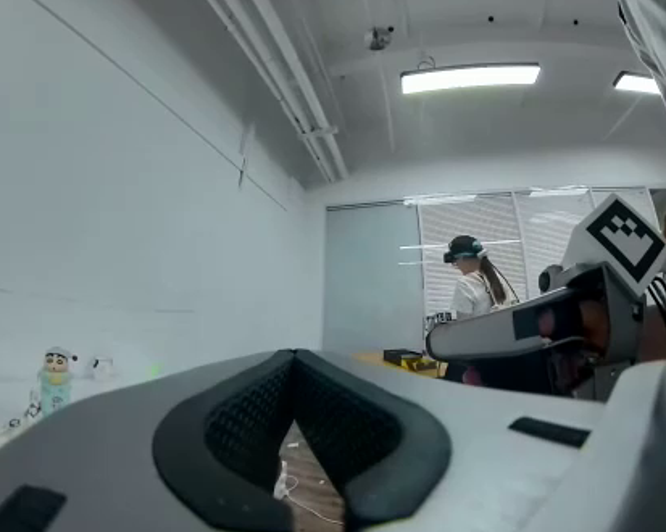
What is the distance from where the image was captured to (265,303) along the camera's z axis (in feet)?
6.810

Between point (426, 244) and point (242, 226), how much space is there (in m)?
1.893

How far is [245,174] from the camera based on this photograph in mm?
1760

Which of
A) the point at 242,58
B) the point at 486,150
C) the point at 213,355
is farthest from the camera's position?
the point at 486,150

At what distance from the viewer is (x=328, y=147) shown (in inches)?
98.52

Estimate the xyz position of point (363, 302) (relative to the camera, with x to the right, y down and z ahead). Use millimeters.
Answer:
(331, 392, 2650)

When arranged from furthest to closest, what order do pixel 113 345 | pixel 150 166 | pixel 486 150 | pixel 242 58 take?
pixel 486 150 > pixel 242 58 > pixel 150 166 > pixel 113 345

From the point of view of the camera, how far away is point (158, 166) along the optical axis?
980 millimetres

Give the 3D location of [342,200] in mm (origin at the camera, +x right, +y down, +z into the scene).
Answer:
(128, -789, 2889)

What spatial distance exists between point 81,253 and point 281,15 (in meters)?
2.403

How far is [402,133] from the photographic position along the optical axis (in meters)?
2.834

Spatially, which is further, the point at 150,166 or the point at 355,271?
the point at 355,271

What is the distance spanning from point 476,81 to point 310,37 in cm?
137.8

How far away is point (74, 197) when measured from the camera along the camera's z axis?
595 mm

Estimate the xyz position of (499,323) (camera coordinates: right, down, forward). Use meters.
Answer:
(0.105, 0.038, 0.144)

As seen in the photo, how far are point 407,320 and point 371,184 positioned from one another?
158.9 cm

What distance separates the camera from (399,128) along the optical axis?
2.849 metres

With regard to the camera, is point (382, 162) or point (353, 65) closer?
point (353, 65)

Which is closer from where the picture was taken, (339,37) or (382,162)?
(339,37)

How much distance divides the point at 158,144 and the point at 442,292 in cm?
269.4

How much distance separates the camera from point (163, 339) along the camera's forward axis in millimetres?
1061

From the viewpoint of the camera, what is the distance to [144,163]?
89.2 cm

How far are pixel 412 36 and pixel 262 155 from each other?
6.678 ft
